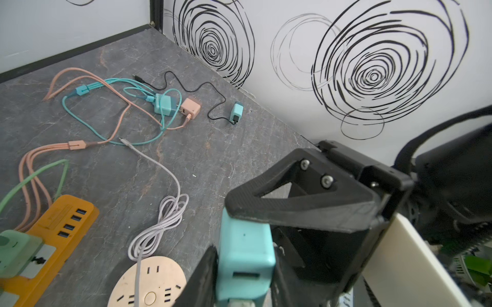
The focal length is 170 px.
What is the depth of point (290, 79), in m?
0.562
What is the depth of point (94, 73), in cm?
40.4
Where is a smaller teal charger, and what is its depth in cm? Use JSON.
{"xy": [237, 112], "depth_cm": 47.6}
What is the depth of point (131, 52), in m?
0.478
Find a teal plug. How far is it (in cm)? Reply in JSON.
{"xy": [245, 252], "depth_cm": 7.7}
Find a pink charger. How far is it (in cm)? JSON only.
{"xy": [191, 106], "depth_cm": 43.9}
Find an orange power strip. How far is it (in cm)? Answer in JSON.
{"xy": [55, 228], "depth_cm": 23.8}
